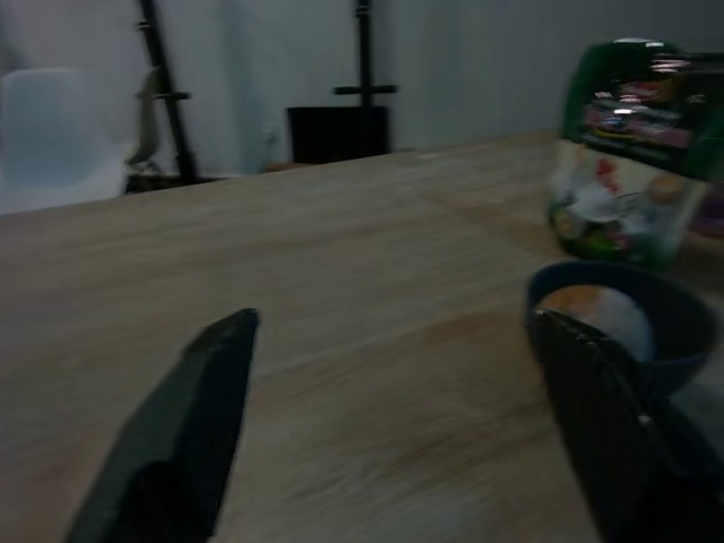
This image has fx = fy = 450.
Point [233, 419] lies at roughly 8.5 cm from the camera.
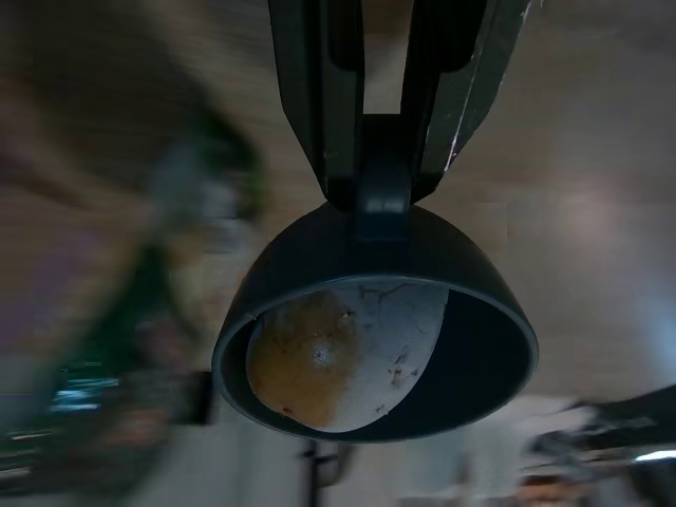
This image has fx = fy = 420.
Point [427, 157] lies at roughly 7.8 cm from the camera.
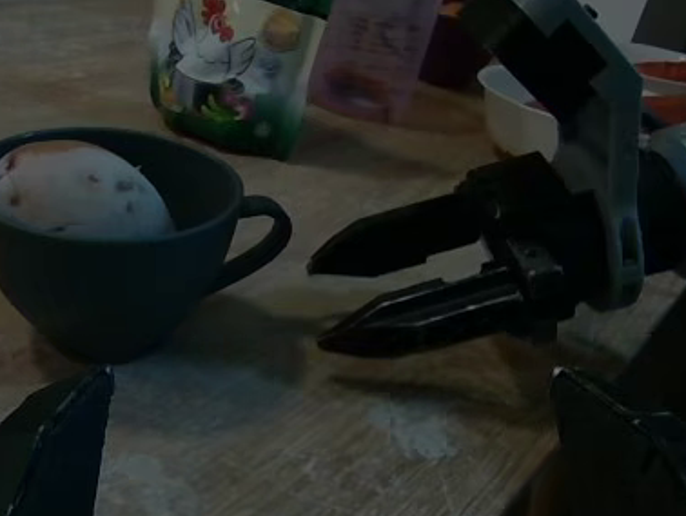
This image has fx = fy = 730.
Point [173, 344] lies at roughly 28.4 cm from the camera.
